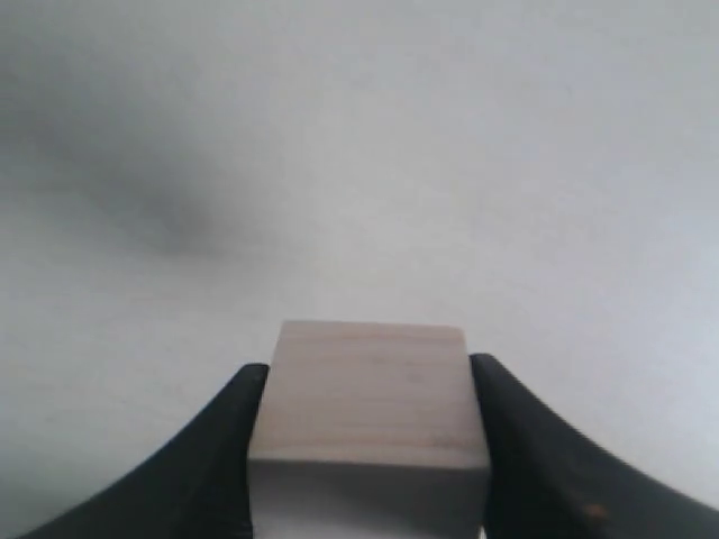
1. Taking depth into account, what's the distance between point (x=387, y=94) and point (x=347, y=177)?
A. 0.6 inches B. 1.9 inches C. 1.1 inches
C. 1.1 inches
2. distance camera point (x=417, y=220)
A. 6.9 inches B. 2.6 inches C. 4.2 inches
A. 6.9 inches
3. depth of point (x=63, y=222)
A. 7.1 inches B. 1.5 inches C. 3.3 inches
A. 7.1 inches
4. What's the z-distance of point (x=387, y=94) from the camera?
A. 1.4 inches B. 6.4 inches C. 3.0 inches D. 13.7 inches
B. 6.4 inches
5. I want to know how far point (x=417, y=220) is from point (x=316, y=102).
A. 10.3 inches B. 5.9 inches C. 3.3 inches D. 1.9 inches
D. 1.9 inches
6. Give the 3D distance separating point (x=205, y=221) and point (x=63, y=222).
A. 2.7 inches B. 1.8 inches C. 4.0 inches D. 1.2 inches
B. 1.8 inches
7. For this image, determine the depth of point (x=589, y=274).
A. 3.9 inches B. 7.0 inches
B. 7.0 inches
